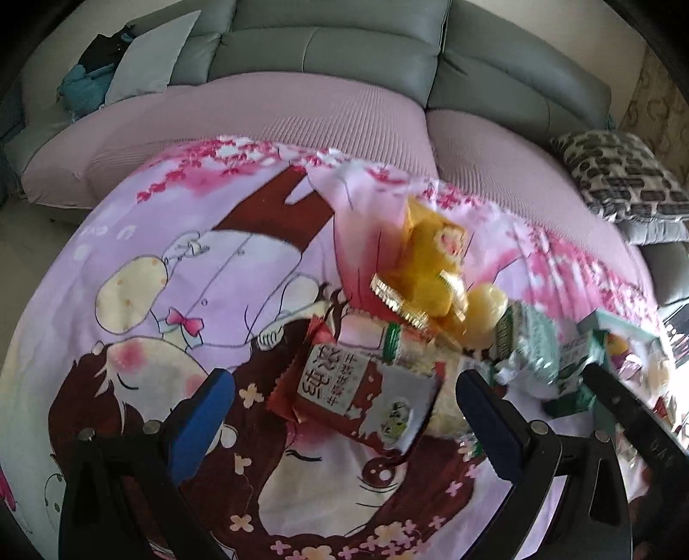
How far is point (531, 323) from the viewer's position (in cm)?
16.1

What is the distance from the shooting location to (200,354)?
5.35 inches

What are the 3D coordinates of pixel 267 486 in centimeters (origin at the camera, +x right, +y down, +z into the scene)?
(-4.0, 10.1, 11.0)

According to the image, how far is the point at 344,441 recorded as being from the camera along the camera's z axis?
0.428 ft

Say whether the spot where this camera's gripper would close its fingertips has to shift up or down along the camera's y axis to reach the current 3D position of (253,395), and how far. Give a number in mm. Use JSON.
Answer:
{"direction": "down", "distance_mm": 21}

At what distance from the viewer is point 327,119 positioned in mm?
373

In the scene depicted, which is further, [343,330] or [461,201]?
[461,201]

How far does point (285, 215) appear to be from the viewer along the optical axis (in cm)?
20.3

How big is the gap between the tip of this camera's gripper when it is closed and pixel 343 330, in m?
0.035

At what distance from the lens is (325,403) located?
0.118 metres

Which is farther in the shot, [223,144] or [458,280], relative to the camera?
[223,144]

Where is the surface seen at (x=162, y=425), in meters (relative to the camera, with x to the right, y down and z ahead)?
(-0.056, 0.040, 0.061)

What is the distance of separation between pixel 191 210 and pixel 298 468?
0.213 meters

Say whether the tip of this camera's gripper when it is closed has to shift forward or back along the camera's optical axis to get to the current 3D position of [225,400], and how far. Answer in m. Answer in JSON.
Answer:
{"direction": "back", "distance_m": 0.037}

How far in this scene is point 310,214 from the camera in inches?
8.13

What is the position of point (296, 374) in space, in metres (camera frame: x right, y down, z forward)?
(-0.025, 0.042, 0.136)

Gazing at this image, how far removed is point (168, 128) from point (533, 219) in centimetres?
65.5

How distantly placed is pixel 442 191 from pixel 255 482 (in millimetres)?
317

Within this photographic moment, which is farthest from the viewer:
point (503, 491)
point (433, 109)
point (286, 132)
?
point (433, 109)

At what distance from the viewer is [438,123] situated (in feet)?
1.819

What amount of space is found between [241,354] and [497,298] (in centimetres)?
16.6

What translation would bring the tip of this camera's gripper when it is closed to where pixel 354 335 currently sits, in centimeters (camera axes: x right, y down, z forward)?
(0.7, -1.1, 3.2)

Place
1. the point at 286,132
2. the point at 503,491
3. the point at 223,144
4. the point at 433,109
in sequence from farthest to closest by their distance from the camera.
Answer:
1. the point at 433,109
2. the point at 286,132
3. the point at 223,144
4. the point at 503,491

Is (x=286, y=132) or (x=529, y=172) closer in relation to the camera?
(x=286, y=132)

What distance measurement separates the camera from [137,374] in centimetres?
11.9

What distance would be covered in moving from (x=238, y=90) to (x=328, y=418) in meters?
0.687

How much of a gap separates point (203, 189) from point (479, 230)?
281 millimetres
